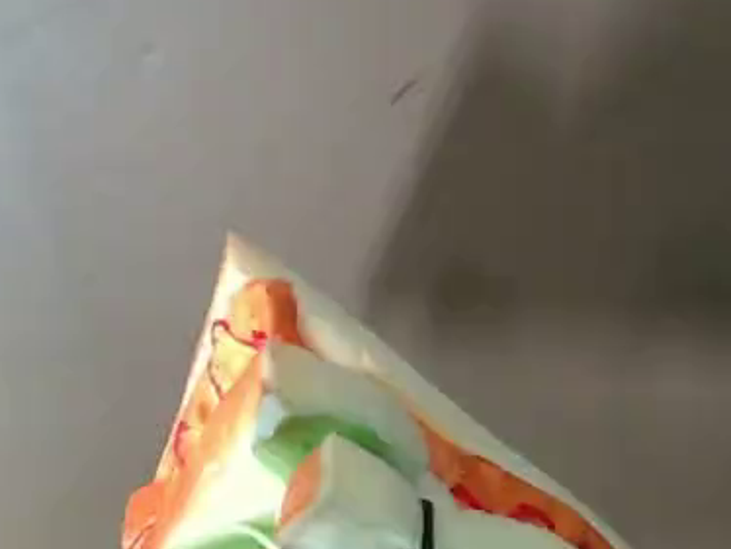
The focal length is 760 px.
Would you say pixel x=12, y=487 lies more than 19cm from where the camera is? Yes.
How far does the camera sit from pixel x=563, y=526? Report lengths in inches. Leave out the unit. 6.5
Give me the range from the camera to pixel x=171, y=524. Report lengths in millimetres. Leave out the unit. 151
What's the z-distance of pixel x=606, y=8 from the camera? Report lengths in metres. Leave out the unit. 0.185
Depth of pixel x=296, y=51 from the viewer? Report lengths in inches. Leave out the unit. 7.8
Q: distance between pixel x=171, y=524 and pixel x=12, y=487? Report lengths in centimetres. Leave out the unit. 22.0
